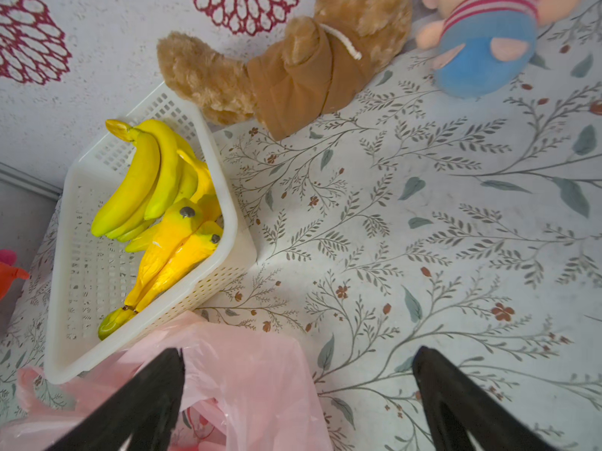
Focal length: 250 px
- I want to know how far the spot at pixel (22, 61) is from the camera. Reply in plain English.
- 15.8 in from the camera.
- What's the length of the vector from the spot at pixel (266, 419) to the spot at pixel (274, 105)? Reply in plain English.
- approx 11.7 in
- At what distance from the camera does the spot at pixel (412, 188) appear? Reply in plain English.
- Around 10.9 in.
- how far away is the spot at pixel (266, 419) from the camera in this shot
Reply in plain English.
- About 7.1 in from the camera.
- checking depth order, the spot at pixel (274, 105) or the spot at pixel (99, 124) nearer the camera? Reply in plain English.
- The spot at pixel (274, 105) is closest.
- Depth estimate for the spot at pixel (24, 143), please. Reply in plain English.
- It's 21.7 in away.
